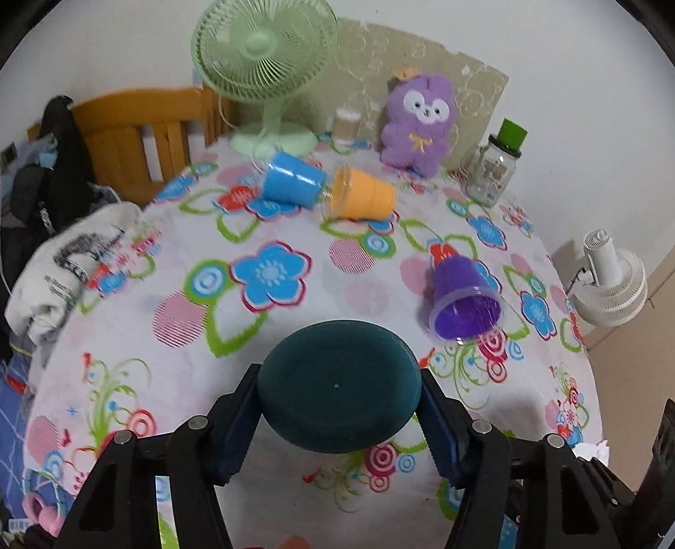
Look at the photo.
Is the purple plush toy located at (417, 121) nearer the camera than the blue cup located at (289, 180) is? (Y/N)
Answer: N
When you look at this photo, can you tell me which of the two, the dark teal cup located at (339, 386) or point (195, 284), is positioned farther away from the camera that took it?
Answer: point (195, 284)
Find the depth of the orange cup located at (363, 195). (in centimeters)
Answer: 32.1 cm
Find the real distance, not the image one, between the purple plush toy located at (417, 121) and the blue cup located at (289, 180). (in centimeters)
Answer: 29.3 cm
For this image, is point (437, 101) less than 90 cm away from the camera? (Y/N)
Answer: Y
